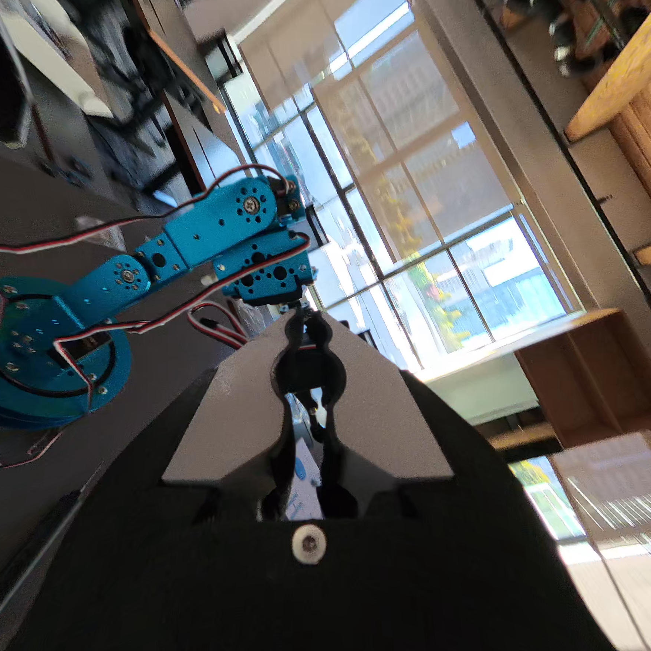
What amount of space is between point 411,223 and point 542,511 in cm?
342.1

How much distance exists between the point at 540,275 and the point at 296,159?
10.420ft

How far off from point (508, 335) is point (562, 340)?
0.538 m

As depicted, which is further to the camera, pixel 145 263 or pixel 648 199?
pixel 648 199

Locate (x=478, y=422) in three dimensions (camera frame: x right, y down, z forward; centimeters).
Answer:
(145.2, 93.3, 286.2)

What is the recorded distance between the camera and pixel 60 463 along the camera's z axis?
25.7cm

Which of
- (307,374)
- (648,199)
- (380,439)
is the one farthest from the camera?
(648,199)

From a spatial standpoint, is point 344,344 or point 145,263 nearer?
point 344,344

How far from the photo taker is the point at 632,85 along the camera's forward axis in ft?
7.254

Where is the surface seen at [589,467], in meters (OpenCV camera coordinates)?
(2.577, 1.400, 2.964)

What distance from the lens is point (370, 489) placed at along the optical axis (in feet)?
0.221

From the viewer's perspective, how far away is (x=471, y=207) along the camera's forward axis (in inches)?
131.38

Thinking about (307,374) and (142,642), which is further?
(307,374)

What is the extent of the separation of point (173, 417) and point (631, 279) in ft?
12.260

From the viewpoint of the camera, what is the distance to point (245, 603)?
1.64 inches

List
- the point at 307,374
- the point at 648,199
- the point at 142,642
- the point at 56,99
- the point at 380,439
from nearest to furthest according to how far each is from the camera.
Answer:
the point at 142,642
the point at 380,439
the point at 307,374
the point at 56,99
the point at 648,199

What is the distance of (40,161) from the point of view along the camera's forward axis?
78.7 cm

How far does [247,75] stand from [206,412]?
17.744 feet

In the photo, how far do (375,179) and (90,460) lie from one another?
3.949 metres

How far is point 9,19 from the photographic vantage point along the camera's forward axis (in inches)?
29.51

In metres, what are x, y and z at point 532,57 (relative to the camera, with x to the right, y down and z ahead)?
(1.880, -2.435, 2.897)

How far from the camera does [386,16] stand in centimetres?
352.1

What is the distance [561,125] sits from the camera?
2834mm
